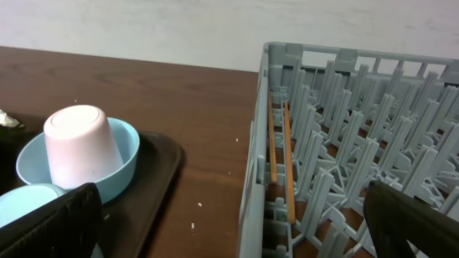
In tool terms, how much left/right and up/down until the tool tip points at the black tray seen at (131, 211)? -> It needs 9.9 cm left and 14.4 cm down.
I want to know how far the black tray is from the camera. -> It's 27.9 cm away.
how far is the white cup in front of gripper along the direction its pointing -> The white cup: 13.9 cm.
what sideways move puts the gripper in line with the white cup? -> My estimate is 13.5 cm left.
